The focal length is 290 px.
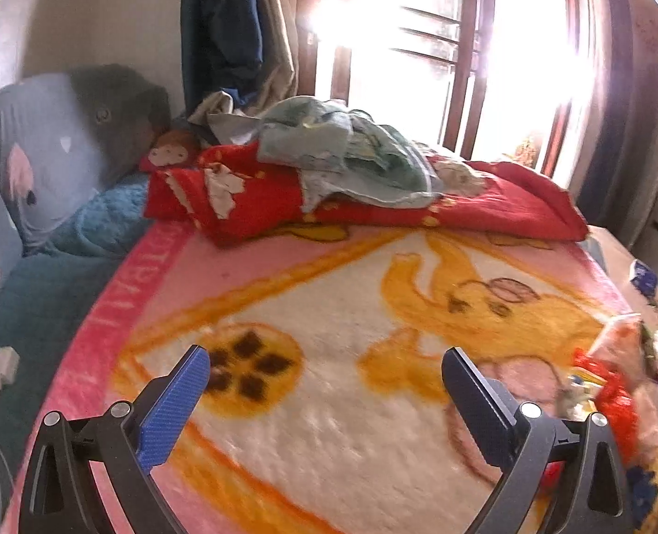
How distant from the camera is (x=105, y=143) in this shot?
62.0cm

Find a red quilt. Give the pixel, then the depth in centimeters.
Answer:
(391, 215), 37.7 centimeters

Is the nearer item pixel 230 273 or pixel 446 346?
pixel 446 346

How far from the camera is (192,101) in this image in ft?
2.367

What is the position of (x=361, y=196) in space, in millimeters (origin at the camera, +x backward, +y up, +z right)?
(-364, 92, 42)

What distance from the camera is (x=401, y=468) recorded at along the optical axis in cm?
15.3

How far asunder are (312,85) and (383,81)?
0.392m

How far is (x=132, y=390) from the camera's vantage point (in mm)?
170

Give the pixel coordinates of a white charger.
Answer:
(4, 365)

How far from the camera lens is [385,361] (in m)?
0.220

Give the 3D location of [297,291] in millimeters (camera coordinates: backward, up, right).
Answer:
(-276, -24, -30)

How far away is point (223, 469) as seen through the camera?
139 mm

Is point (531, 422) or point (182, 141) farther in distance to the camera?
point (182, 141)

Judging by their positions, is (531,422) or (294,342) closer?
(531,422)

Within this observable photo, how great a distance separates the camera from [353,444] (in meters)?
0.165

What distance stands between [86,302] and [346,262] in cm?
39.5

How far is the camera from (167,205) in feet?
1.130

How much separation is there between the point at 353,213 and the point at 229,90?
704 millimetres

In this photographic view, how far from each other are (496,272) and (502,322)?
0.311ft
